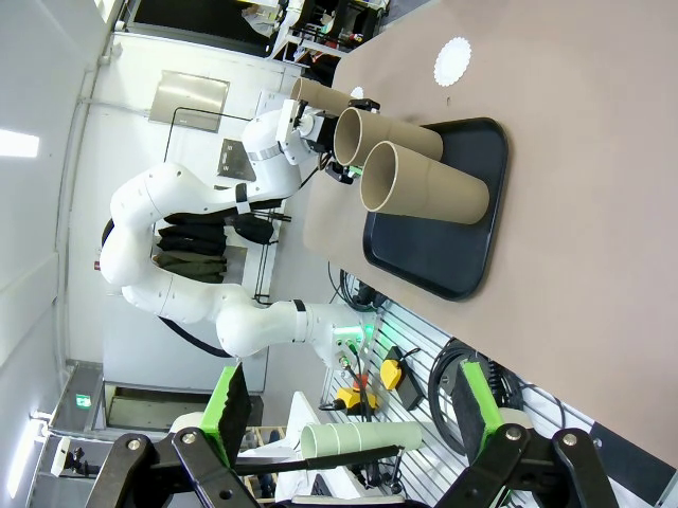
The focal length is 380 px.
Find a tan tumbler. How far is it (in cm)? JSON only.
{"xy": [404, 182], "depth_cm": 41.4}
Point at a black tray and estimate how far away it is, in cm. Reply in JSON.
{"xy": [441, 256], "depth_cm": 57.0}
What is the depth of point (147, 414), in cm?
440.6
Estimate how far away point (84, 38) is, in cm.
263.3
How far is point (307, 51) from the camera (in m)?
3.06
